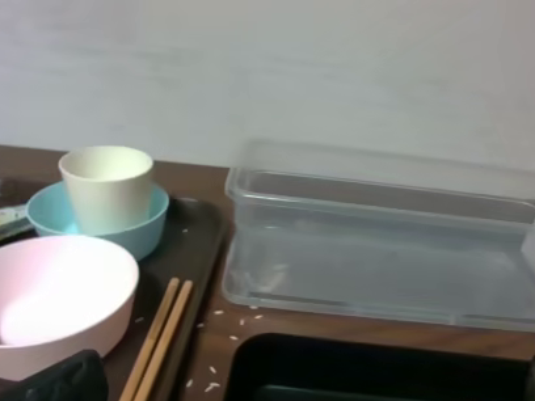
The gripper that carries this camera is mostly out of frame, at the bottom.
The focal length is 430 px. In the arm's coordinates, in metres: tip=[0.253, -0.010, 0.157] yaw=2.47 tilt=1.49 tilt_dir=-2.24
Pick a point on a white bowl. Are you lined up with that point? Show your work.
White bowl: pixel (34, 305)
Going straight down, the gripper lands: below the image
Gap right in the image ≈ -0.197 m
Gap up in the image ≈ 0.181 m
Image right, in the arm's axes = (cos(yaw), sin(yaw)) = (cos(2.47), sin(2.47)) = (-0.783, 0.622)
Image up, in the arm's axes = (-sin(yaw), cos(yaw)) = (-0.622, -0.783)
Move = gap right × image right + gap up × image up = -0.197 × (-0.783, 0.622) + 0.181 × (-0.622, -0.783) = (0.042, -0.264) m
Goal = tip + move = (0.253, -0.010) + (0.042, -0.264) = (0.295, -0.274) m
Distance to move = √(0.042² + (-0.264)²) = 0.267 m
Lined up (within 0.02 m)? 0.267 ≥ 0.02, so no
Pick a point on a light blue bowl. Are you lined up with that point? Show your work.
Light blue bowl: pixel (49, 210)
Going straight down, the gripper lands: below the image
Gap right in the image ≈ -0.230 m
Gap up in the image ≈ 0.275 m
Image right, in the arm's axes = (cos(yaw), sin(yaw)) = (cos(2.47), sin(2.47)) = (-0.783, 0.622)
Image up, in the arm's axes = (-sin(yaw), cos(yaw)) = (-0.622, -0.783)
Move = gap right × image right + gap up × image up = -0.230 × (-0.783, 0.622) + 0.275 × (-0.622, -0.783) = (0.009, -0.358) m
Goal = tip + move = (0.253, -0.010) + (0.009, -0.358) = (0.262, -0.368) m
Distance to move = √(0.009² + (-0.358)²) = 0.358 m
Lined up (within 0.02 m)? 0.358 ≥ 0.02, so no
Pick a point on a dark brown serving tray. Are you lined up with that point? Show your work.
Dark brown serving tray: pixel (184, 257)
Going straight down, the gripper lands: below the image
Gap right in the image ≈ -0.111 m
Gap up in the image ≈ 0.277 m
Image right, in the arm's axes = (cos(yaw), sin(yaw)) = (cos(2.47), sin(2.47)) = (-0.783, 0.622)
Image up, in the arm's axes = (-sin(yaw), cos(yaw)) = (-0.622, -0.783)
Move = gap right × image right + gap up × image up = -0.111 × (-0.783, 0.622) + 0.277 × (-0.622, -0.783) = (-0.085, -0.286) m
Goal = tip + move = (0.253, -0.010) + (-0.085, -0.286) = (0.168, -0.296) m
Distance to move = √((-0.085)² + (-0.286)²) = 0.298 m
Lined up (within 0.02 m)? 0.298 ≥ 0.02, so no
